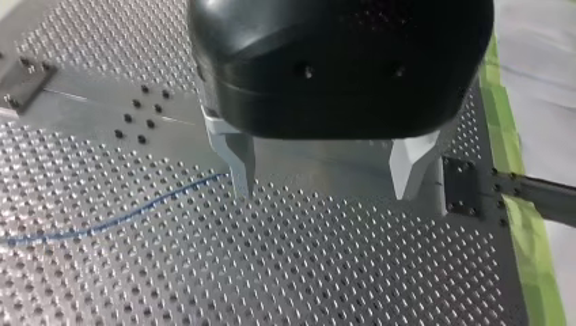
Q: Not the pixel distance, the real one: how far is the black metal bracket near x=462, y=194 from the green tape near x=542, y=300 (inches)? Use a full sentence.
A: From the black metal bracket near x=462, y=194 to the green tape near x=542, y=300 it is 6.3 in.
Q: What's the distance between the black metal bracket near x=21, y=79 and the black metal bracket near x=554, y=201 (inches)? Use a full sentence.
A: A string stretched from the black metal bracket near x=21, y=79 to the black metal bracket near x=554, y=201 would measure 30.6 in.
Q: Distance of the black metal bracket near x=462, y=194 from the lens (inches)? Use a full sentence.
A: Relative to the camera, the black metal bracket near x=462, y=194 sits at a depth of 22.7 in.
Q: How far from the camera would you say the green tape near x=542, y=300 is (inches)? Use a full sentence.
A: Relative to the camera, the green tape near x=542, y=300 sits at a depth of 19.9 in.
